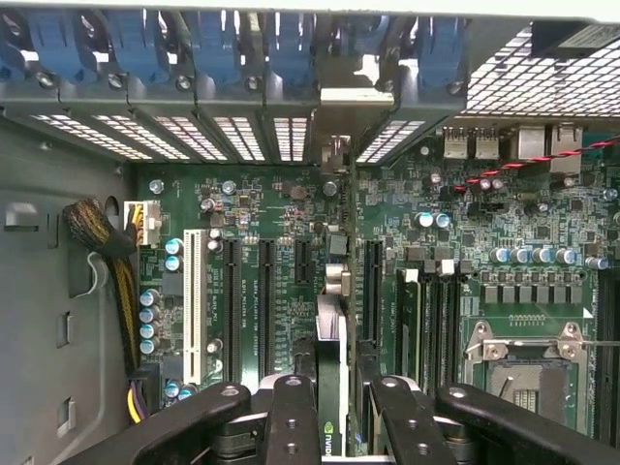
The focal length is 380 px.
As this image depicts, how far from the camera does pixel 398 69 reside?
0.114m

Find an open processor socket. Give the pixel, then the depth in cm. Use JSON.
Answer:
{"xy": [527, 362], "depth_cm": 22.7}

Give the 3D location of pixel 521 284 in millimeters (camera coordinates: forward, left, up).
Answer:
(228, -128, -28)

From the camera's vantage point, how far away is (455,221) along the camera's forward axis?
0.226m

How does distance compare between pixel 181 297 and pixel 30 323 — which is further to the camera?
pixel 181 297

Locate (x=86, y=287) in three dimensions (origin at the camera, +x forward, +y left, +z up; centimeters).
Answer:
(17.8, 10.5, -2.4)

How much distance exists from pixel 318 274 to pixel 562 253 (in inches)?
5.68

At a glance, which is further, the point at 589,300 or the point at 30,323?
the point at 589,300

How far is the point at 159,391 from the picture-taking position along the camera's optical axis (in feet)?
0.714

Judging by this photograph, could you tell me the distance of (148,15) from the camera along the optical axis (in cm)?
9.7

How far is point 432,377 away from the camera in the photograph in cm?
22.5

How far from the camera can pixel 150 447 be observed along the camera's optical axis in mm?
76

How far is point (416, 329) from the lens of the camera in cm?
19.7

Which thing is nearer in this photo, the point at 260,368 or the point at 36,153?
the point at 36,153

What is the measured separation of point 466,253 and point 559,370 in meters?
0.091

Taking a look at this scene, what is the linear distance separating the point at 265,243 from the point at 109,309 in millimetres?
90

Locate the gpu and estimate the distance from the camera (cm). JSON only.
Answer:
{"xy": [331, 373], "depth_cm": 13.3}

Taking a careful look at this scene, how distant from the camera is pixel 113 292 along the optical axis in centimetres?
20.4

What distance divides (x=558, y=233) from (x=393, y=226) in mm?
101
